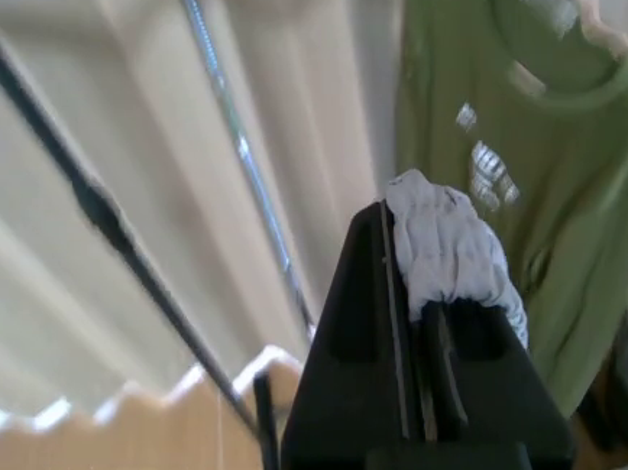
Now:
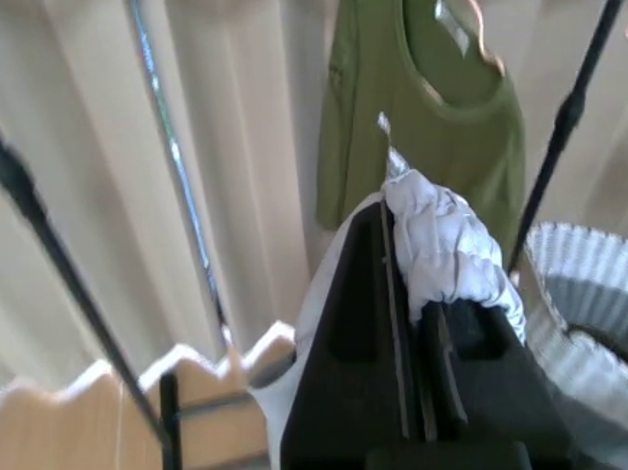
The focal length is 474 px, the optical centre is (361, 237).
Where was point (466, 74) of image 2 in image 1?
[568, 55]
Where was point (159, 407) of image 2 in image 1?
[255, 408]
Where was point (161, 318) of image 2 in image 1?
[248, 322]
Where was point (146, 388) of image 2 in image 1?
[240, 390]
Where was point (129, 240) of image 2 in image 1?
[213, 252]
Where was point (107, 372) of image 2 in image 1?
[203, 376]
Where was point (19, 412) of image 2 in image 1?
[132, 416]
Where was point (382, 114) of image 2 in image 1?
[467, 106]
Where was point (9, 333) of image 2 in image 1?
[114, 345]
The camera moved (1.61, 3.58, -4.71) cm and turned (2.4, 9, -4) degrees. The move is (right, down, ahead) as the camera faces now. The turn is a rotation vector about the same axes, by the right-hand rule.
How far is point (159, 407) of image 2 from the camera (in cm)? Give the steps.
In image 1: (255, 408)
Lens distortion: small
With the camera's turn undone = (255, 408) rotated by (-2.4, -9, 4) degrees = (157, 429)
Parallax in y = 429 - 407 = 22 px
Pixels from centre = 429 - 237 = 192 px
Depth = (focal length × move down - pixels from centre × move ahead) / parallax = (474 × 3.58 - 192 × (-4.71)) / 22 = (1696.92 - (-904.32)) / 22 = 2601.24 / 22 = 118.2 cm
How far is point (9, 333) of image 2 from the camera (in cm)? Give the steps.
In image 1: (114, 345)
Lens distortion: small
With the camera's turn undone = (114, 345) rotated by (-2.4, -9, 4) degrees = (-2, 356)
Parallax in y = 356 - 333 = 23 px
Pixels from centre = 356 - 237 = 119 px
Depth = (focal length × move down - pixels from centre × move ahead) / parallax = (474 × 3.58 - 119 × (-4.71)) / 23 = (1696.92 - (-560.49)) / 23 = 2257.41 / 23 = 98.1 cm
